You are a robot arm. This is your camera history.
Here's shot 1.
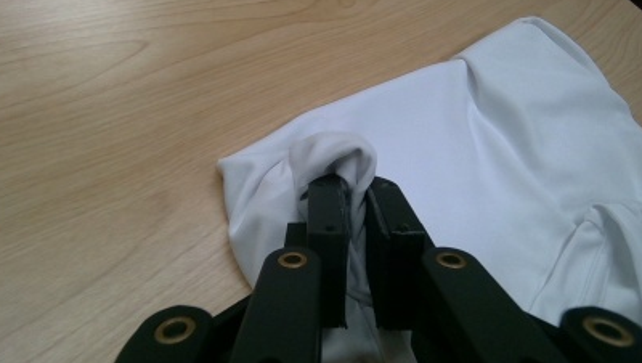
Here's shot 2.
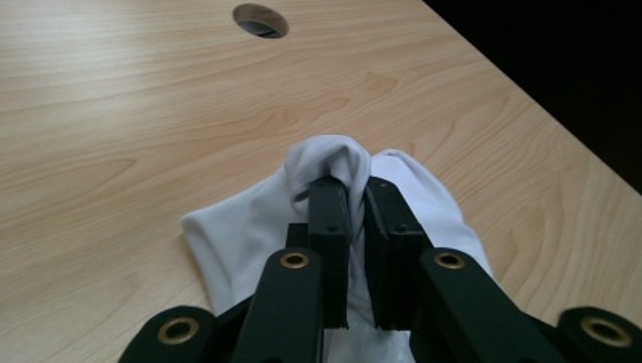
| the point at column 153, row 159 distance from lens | 19.1cm |
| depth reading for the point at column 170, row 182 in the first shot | 11.0cm |
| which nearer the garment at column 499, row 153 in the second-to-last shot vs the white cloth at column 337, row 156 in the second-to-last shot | the white cloth |
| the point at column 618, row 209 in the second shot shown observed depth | 32.2cm |
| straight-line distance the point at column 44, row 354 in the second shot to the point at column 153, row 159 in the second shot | 9.9cm |
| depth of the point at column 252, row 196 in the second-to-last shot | 9.5cm |
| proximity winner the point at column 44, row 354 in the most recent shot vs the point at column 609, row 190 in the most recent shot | the point at column 44, row 354 in the most recent shot |
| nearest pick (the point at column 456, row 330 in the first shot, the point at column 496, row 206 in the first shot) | the point at column 456, row 330 in the first shot |
